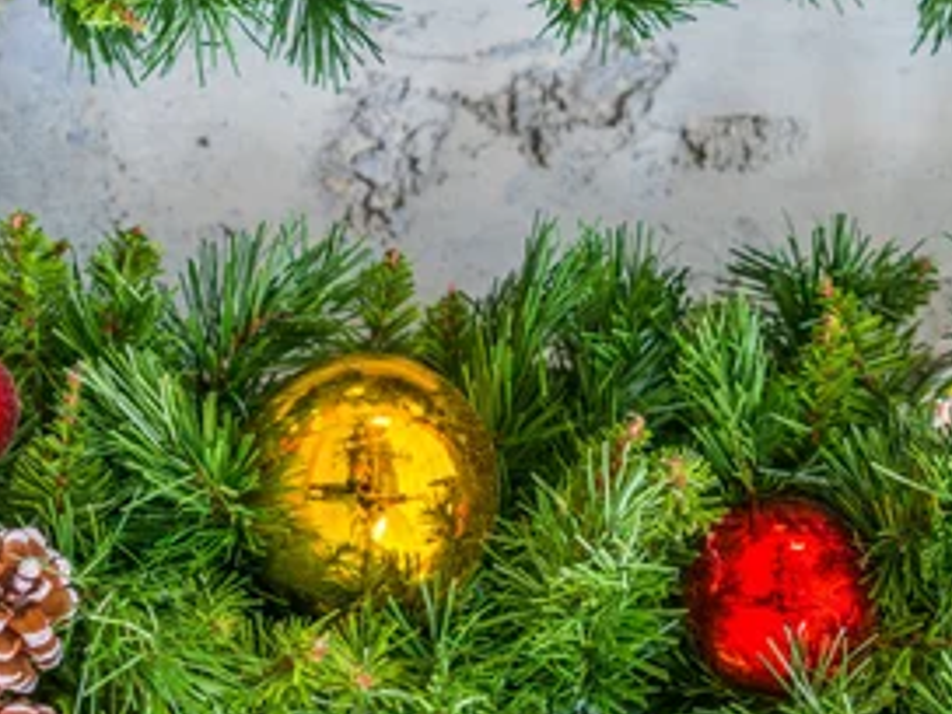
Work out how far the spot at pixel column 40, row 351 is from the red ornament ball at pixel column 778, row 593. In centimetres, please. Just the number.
26.9

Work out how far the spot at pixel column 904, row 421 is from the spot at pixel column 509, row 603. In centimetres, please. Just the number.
15.0

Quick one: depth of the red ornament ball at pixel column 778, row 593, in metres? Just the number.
0.914

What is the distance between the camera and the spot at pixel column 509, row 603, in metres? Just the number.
0.901

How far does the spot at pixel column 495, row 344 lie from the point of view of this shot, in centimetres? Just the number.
97.2

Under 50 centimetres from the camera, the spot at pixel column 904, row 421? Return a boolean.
False

